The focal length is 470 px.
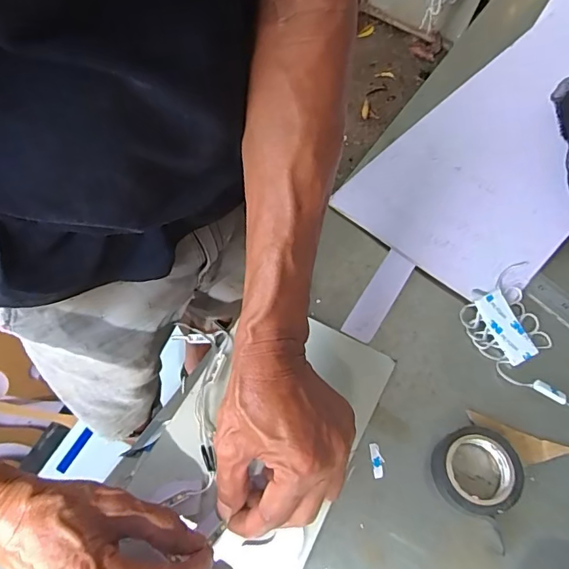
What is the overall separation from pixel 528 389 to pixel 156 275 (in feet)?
1.098

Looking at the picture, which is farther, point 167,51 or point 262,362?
point 262,362

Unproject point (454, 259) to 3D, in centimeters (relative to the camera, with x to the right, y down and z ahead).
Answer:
(16.2, -2.3, 44.8)

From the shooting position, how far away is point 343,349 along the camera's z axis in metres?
0.407

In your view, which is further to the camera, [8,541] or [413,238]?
[413,238]

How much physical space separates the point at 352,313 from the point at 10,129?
11.49 inches

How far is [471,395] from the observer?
391 mm

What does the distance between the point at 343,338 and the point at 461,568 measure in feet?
0.615

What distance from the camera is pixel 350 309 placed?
16.93 inches

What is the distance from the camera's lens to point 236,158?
0.351 metres

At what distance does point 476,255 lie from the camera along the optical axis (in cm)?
45.1

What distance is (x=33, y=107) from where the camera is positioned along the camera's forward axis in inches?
9.96

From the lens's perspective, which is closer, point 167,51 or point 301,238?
point 167,51

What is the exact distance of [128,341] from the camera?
51.4cm

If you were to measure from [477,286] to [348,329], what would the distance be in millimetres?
127

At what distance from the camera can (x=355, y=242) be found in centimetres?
47.5

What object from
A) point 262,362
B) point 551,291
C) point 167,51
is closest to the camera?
point 167,51

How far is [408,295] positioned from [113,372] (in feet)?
1.121

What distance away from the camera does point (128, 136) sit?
0.286 metres

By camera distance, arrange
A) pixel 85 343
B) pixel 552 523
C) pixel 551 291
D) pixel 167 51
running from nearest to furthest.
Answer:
pixel 167 51 → pixel 552 523 → pixel 551 291 → pixel 85 343

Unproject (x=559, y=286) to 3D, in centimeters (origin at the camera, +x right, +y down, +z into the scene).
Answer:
(25.7, 0.2, 43.8)

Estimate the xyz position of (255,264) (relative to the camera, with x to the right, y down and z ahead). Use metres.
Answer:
(-0.019, -0.014, 0.320)

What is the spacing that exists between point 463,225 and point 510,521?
0.264 metres
